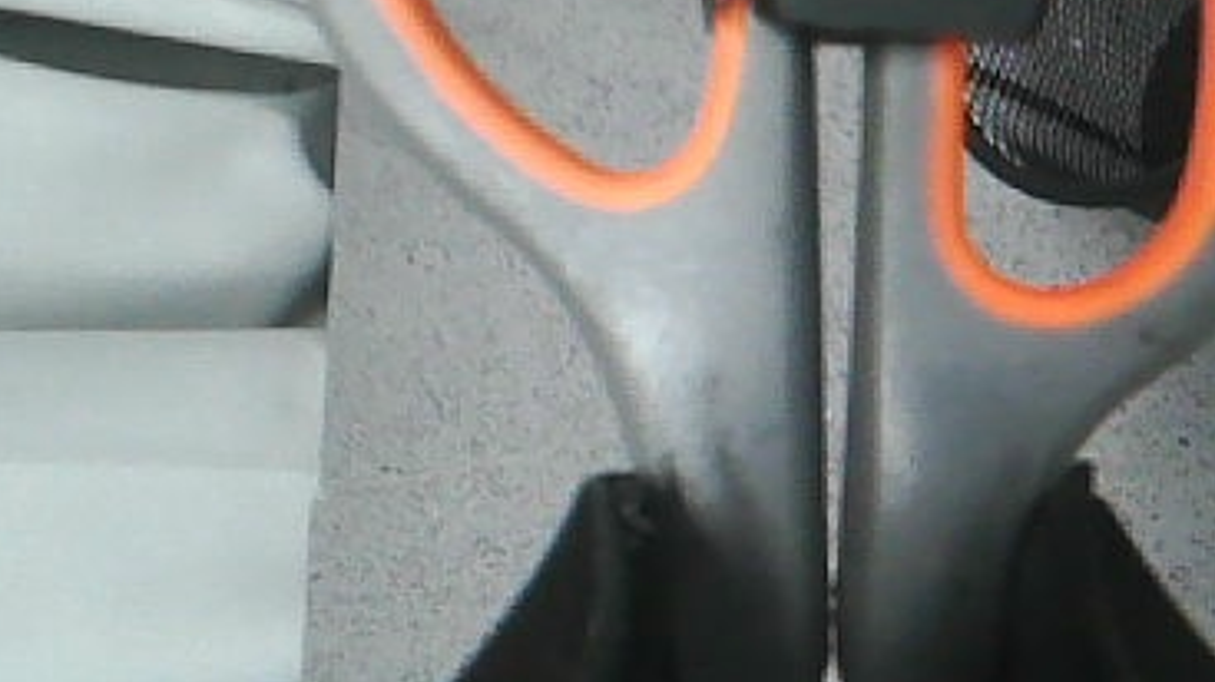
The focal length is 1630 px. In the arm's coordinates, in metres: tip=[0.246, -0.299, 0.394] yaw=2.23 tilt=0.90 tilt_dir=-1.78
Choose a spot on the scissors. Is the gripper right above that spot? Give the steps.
Scissors: pixel (782, 309)
Going straight down, the gripper lands at: (844, 610)
Gap right in the image ≈ 0.006 m (measured in the arm's xy plane; from this camera angle, the point appears left of the landing spot)
Gap up in the image ≈ 0.018 m
Image right, in the arm's axes = (cos(yaw), sin(yaw)) = (cos(2.23), sin(2.23)) = (-0.612, 0.790)
Image up, in the arm's axes = (-sin(yaw), cos(yaw)) = (-0.790, -0.612)
Move = gap right × image right + gap up × image up = 0.006 × (-0.612, 0.790) + 0.018 × (-0.790, -0.612) = (-0.018, -0.006) m
New position = tip + move = (0.246, -0.299) + (-0.018, -0.006) = (0.228, -0.305) m
Length of the move = √((-0.018)² + (-0.006)²) = 0.019 m
Lined up (within 0.02 m)? 0.019 < 0.02, so yes
